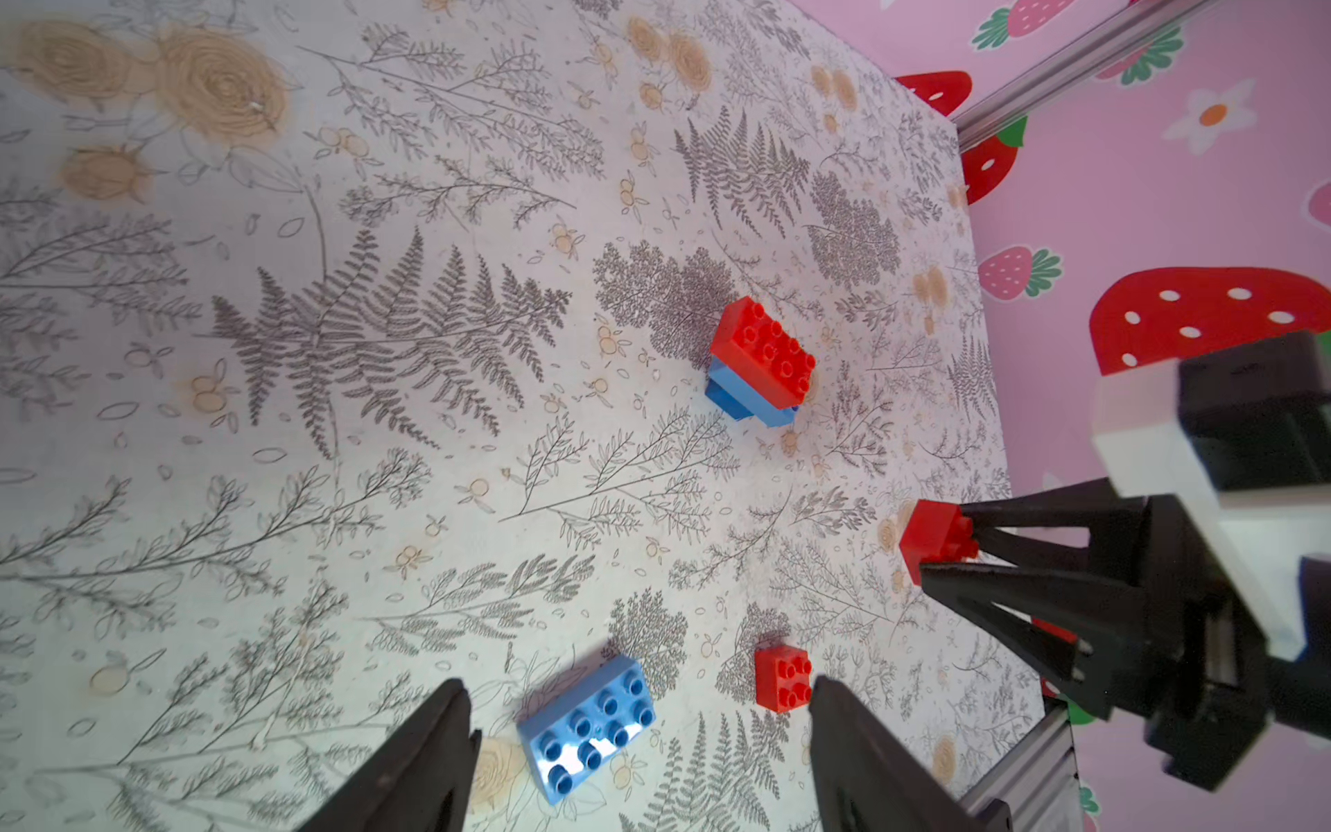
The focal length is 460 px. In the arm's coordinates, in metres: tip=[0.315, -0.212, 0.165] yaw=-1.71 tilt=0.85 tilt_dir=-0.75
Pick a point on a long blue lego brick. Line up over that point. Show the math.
Long blue lego brick: at (598, 715)
Where the gripper would land: (472, 603)
Offset right in the image: about 0.060 m
Offset up in the image: about -0.052 m
Image right, in the arm's axes = (cos(yaw), sin(yaw)) = (cos(-1.71), sin(-1.71)) = (-0.139, -0.990)
Image up, in the arm's axes = (-sin(yaw), cos(yaw)) = (0.990, -0.139)
Move = offset right * image right + offset up * image up = 0.060 * (-0.139, -0.990) + (-0.052) * (0.990, -0.139) = (-0.060, -0.052) m
Goal = tip + move = (0.315, -0.212) + (-0.060, -0.052) = (0.255, -0.264) m
Distance to move = sqrt((-0.060)^2 + (-0.052)^2) = 0.079 m
Lined up to begin with (within 0.02 m)? 0.079 >= 0.02, so no
